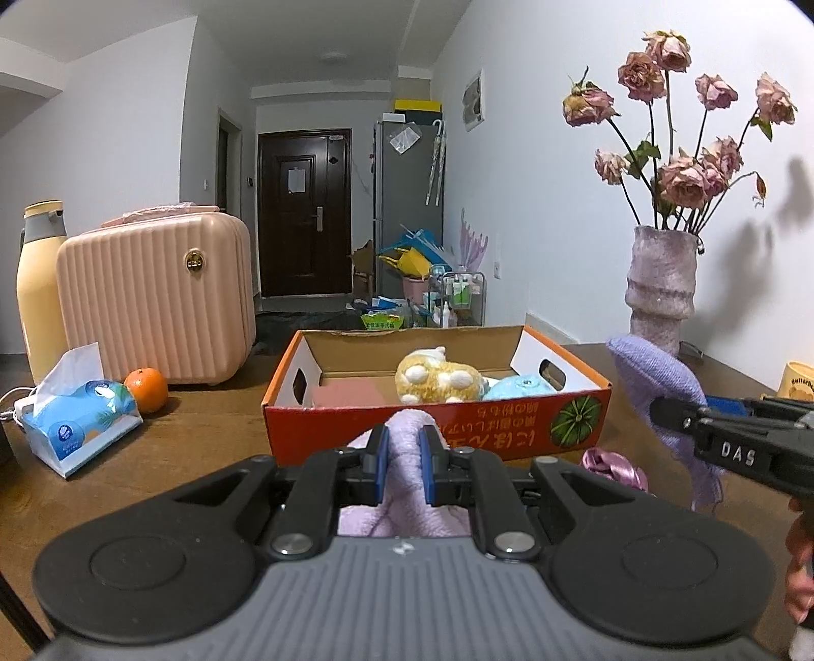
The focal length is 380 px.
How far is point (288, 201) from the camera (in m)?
4.418
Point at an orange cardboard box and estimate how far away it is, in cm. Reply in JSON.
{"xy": [496, 430], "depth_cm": 33.2}
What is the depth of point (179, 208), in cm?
47.3
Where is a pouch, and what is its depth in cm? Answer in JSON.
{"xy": [657, 377], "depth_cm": 19.7}
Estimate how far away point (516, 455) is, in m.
0.347
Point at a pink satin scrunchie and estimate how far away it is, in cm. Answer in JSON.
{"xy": [613, 466], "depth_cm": 25.3}
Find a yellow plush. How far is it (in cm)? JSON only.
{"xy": [439, 379], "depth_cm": 42.6}
